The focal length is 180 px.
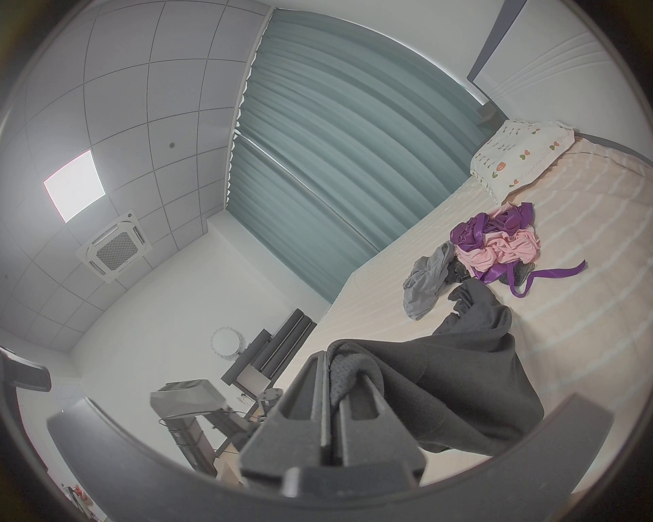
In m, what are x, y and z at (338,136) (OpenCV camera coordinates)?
(0.118, -1.193, 1.472)

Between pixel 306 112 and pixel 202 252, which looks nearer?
pixel 306 112

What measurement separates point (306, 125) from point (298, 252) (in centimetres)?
183.6

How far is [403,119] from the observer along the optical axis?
3.680 ft

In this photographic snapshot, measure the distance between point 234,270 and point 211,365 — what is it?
167.5 centimetres

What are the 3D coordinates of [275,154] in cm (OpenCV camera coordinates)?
(-61.4, -130.7, 191.8)

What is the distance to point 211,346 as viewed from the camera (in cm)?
233.9

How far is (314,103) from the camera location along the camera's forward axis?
4.419 feet

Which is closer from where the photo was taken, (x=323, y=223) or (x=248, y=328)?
(x=323, y=223)

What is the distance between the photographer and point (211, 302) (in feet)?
8.68

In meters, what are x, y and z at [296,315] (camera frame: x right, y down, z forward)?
(-0.506, 0.936, 2.922)

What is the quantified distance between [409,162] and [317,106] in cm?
103.0

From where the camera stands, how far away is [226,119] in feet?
5.62

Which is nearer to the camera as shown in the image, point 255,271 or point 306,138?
point 306,138

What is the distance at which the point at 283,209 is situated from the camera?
2.42 metres

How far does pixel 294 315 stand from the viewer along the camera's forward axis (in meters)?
2.91

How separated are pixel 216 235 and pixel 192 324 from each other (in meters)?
1.66

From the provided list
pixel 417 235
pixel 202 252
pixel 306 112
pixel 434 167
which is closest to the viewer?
pixel 417 235

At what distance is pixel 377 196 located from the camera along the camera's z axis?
1.66 m

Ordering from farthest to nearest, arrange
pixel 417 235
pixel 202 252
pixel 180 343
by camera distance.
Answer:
1. pixel 202 252
2. pixel 180 343
3. pixel 417 235

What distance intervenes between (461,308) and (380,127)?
154.8 cm

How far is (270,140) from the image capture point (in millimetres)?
1830

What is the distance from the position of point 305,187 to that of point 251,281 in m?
2.00
